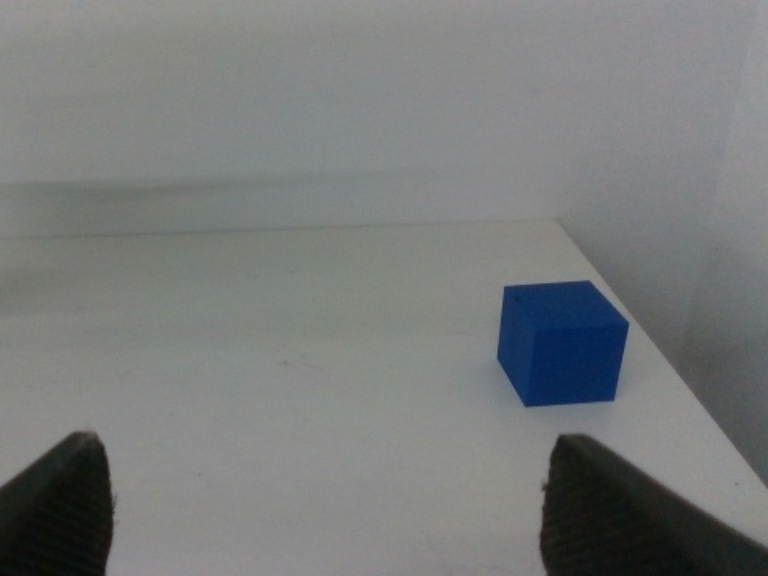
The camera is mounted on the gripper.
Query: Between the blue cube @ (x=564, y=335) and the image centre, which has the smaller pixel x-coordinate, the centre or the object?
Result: The centre
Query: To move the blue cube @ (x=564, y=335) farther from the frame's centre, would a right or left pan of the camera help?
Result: Left
